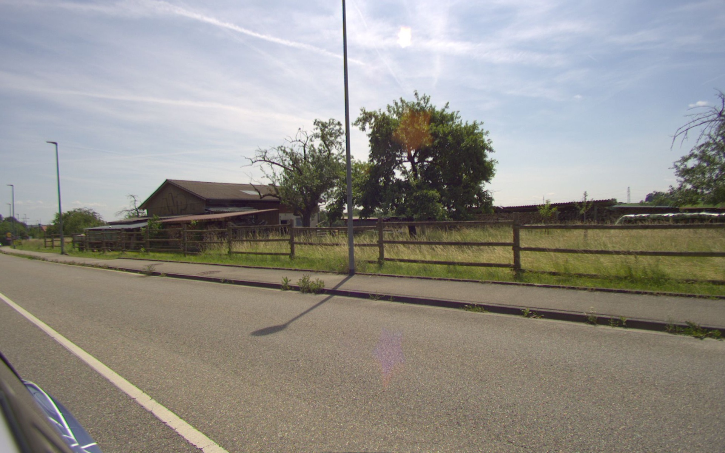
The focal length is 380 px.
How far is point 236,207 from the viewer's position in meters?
37.2

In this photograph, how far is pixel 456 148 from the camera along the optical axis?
19.1 m

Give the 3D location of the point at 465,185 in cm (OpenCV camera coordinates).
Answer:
(529, -189, 1831)

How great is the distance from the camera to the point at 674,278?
276 inches

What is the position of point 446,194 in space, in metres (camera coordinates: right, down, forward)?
(4.56, -1.53, 19.12)

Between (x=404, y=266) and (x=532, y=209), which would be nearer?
(x=404, y=266)

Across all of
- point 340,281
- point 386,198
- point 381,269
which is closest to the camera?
point 340,281

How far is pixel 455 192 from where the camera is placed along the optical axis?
18.3m

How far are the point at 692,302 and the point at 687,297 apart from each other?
0.25 meters

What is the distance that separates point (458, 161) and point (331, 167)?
1252 cm

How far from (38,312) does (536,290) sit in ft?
32.2

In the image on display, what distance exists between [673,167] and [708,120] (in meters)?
2.93

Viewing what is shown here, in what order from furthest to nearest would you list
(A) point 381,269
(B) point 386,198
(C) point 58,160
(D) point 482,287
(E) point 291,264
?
1. (C) point 58,160
2. (B) point 386,198
3. (E) point 291,264
4. (A) point 381,269
5. (D) point 482,287

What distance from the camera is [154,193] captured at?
42.0m

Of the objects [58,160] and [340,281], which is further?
[58,160]

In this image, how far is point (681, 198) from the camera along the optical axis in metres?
20.0

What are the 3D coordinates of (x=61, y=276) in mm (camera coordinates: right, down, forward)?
(-11388, 1937, 14537)

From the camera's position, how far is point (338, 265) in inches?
436

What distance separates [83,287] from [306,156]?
19871mm

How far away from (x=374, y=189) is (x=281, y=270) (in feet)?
28.7

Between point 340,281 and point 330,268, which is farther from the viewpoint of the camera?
point 330,268

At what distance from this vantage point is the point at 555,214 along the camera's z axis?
2912 centimetres

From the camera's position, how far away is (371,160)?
815 inches
